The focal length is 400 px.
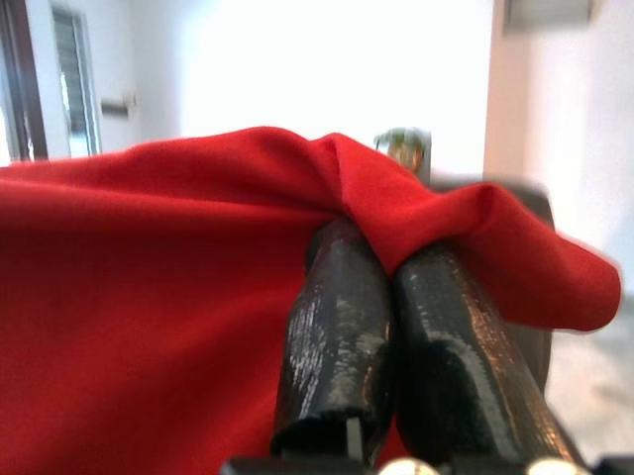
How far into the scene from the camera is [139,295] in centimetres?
9.6

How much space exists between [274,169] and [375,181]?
0.027m

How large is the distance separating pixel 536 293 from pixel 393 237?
0.117ft

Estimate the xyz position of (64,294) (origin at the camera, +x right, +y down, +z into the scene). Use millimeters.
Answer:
(-61, 15, 97)

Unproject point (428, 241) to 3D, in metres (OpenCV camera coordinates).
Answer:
(0.018, 0.001, 0.066)

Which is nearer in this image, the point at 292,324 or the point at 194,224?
the point at 292,324

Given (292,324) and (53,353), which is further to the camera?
(53,353)

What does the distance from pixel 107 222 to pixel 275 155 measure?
0.041 meters

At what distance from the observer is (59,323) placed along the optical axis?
9.6cm

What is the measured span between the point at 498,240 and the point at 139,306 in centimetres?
8.0

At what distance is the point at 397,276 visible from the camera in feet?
0.205

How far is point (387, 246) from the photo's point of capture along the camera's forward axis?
0.065 metres

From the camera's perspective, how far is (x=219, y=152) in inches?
3.73

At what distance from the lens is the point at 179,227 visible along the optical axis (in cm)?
9.2

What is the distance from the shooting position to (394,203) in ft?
0.235

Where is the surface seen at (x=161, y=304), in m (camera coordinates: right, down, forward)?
(-0.037, 0.017, 0.096)

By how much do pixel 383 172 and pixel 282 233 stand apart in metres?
0.028

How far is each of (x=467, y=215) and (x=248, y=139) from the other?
0.175 feet

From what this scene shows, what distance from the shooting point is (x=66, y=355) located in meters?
0.093

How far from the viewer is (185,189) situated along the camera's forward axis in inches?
3.80

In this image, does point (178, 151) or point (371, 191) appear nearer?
point (371, 191)
